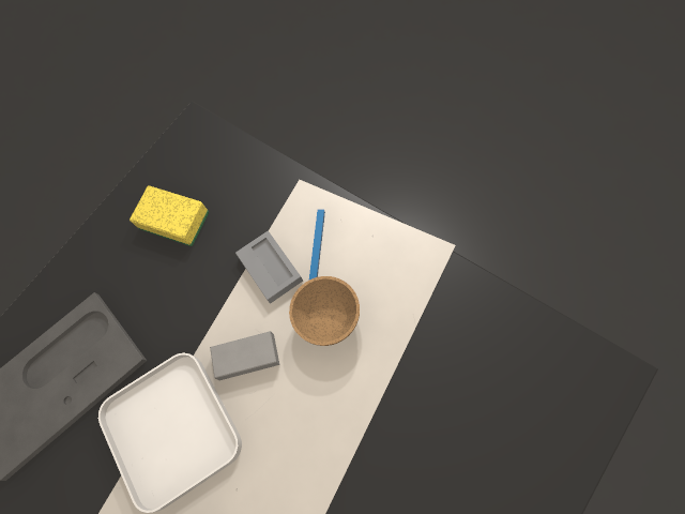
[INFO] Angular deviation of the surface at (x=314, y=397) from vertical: 90°
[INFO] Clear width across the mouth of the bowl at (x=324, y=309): 7.8 cm
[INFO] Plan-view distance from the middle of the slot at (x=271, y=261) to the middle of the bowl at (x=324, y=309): 10.3 cm
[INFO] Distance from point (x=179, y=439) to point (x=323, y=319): 22.4 cm
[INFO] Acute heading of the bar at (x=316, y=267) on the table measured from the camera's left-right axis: 85°
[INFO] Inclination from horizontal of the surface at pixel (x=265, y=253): 1°
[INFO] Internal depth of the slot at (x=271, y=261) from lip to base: 0.6 cm
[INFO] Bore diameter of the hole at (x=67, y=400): 1.1 cm
